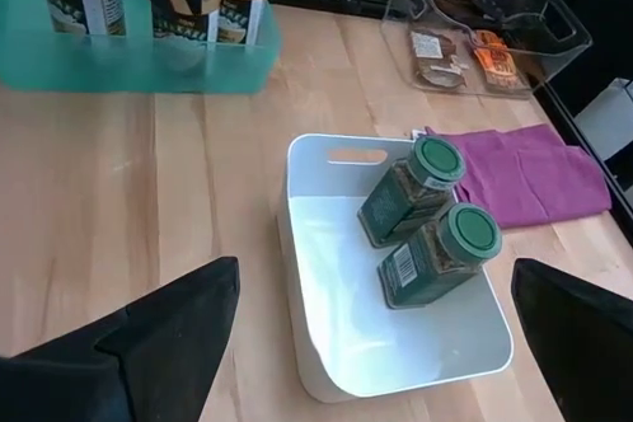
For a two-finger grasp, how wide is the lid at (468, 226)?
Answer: My estimate is 42 mm.
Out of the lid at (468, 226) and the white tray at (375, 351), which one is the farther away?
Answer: The more distant is the white tray.
